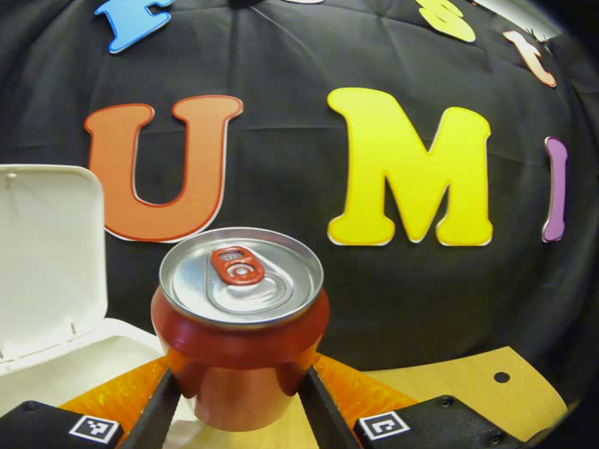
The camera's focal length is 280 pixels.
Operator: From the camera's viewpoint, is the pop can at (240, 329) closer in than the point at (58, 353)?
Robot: yes
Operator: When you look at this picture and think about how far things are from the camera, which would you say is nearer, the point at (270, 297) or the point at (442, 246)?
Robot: point at (270, 297)
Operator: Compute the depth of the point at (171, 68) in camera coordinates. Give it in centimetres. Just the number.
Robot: 40.4
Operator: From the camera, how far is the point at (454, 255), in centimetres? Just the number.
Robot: 44.7
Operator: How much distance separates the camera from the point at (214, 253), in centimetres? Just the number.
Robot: 9.2
